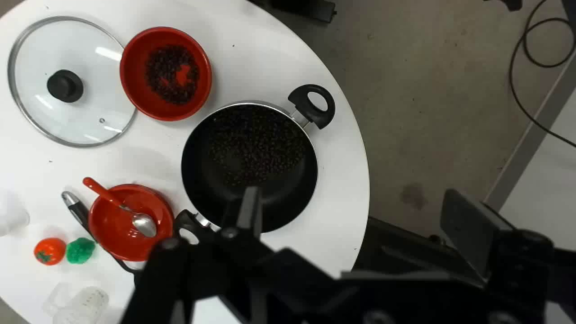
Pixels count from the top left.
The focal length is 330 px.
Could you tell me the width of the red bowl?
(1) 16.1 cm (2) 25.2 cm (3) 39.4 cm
(1)
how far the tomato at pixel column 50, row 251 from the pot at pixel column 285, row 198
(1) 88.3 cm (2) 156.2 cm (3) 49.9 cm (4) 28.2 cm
(3)
